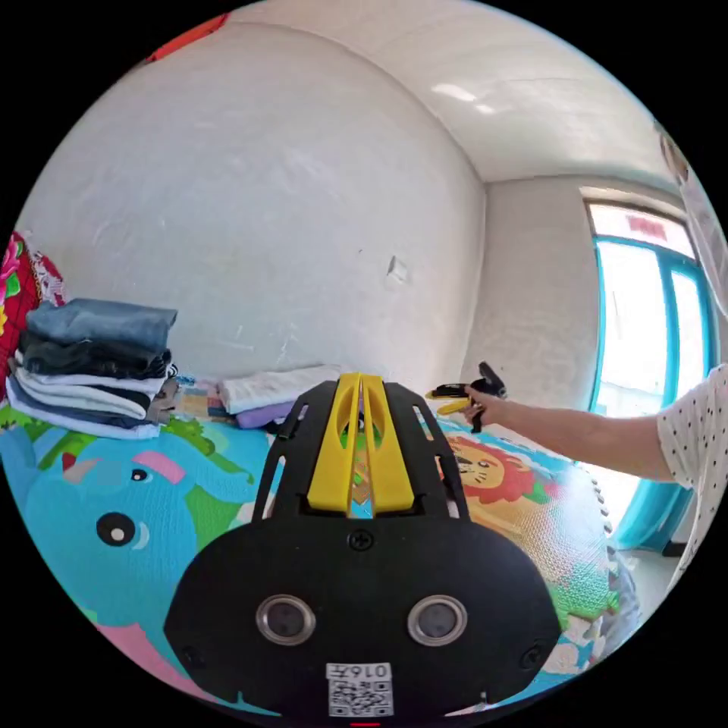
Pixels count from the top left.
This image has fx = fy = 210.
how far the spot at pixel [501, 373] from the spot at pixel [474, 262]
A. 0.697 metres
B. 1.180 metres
B
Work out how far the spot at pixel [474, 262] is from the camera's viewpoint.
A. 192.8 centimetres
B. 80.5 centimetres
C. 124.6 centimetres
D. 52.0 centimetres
A
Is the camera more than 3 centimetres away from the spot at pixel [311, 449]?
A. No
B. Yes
B
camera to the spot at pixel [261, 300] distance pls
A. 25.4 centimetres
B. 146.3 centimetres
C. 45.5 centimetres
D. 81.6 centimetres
D
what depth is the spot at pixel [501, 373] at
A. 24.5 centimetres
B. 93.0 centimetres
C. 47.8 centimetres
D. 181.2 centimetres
D
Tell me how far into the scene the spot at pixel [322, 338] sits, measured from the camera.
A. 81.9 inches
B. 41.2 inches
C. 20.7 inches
B
